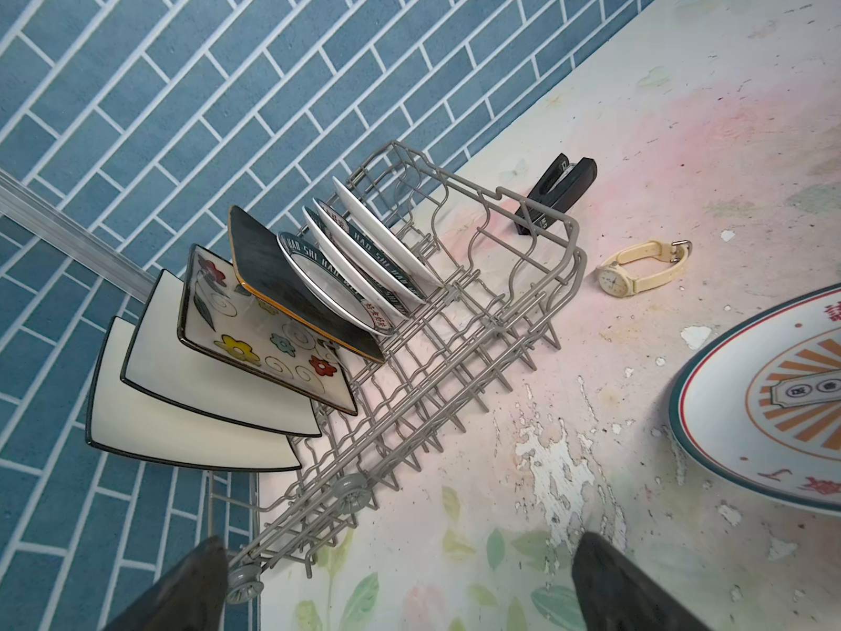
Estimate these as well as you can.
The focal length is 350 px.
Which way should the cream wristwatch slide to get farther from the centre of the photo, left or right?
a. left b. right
b
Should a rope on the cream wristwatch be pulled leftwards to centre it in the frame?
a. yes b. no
a
